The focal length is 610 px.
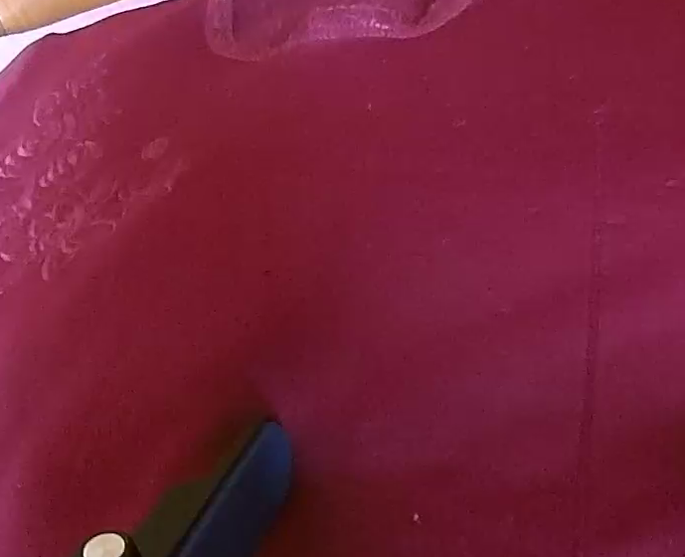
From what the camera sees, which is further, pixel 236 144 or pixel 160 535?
pixel 236 144

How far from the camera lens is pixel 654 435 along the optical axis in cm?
9.9

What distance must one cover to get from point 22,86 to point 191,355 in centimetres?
20.7

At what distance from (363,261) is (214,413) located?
0.05 m

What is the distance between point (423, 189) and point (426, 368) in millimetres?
48

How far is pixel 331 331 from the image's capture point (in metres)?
0.13

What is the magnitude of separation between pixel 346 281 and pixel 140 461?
2.48 inches

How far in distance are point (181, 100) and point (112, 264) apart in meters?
0.07

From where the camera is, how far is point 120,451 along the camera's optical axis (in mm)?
132

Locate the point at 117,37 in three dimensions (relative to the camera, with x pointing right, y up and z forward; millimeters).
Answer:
(-110, 106, 254)

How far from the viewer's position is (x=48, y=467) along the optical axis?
135mm

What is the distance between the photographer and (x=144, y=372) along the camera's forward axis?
142 mm

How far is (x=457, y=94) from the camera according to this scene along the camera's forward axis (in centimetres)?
16.6

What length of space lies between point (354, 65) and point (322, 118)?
27 mm

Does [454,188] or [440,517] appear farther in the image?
[454,188]

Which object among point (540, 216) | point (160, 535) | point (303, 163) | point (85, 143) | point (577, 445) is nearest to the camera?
point (160, 535)

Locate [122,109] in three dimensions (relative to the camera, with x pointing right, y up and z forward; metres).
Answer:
(-0.087, 0.061, 0.216)

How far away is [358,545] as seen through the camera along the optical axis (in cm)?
10.5

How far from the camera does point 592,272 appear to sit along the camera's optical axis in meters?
0.12

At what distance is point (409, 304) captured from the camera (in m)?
0.13

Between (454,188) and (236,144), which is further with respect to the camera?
(236,144)

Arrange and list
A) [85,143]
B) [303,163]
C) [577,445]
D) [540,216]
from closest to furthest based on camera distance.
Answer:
[577,445], [540,216], [303,163], [85,143]

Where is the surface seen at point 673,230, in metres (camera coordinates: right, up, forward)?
(0.072, 0.010, 0.119)
